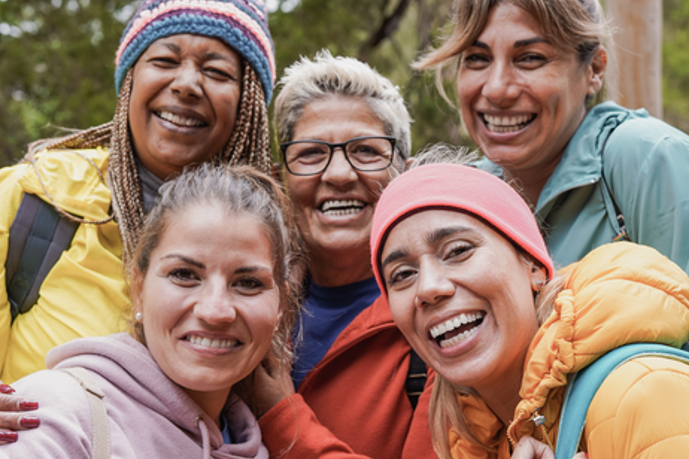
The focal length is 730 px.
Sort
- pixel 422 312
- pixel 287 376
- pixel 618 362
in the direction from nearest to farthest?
1. pixel 618 362
2. pixel 422 312
3. pixel 287 376

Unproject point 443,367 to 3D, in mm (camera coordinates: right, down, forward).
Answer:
(324, 451, 2377)

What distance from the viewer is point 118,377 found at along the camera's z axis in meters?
2.24

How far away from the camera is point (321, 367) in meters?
3.01

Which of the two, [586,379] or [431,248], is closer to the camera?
[586,379]

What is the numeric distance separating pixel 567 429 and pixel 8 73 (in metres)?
8.37

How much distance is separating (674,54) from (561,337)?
40.5ft

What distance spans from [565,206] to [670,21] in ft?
40.0

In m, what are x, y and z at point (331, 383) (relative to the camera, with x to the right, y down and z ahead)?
(-0.05, 0.64, 3.02)

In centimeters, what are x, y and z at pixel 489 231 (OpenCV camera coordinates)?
(49, 1, 246)

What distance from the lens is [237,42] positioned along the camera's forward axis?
322 centimetres

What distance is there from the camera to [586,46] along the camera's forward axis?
3.24 m

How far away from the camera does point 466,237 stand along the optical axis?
7.94 ft

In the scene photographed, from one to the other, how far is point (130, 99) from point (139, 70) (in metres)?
0.13

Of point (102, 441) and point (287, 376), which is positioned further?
point (287, 376)

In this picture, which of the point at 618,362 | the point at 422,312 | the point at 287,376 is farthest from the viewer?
the point at 287,376

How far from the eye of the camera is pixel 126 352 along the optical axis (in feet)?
7.58

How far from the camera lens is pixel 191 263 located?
236 cm

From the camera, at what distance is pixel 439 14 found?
34.3 feet

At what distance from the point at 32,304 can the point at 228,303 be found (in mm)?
993

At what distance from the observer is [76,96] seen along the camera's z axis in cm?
794

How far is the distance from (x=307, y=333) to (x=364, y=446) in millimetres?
647

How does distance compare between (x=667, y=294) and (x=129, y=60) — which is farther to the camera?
(x=129, y=60)
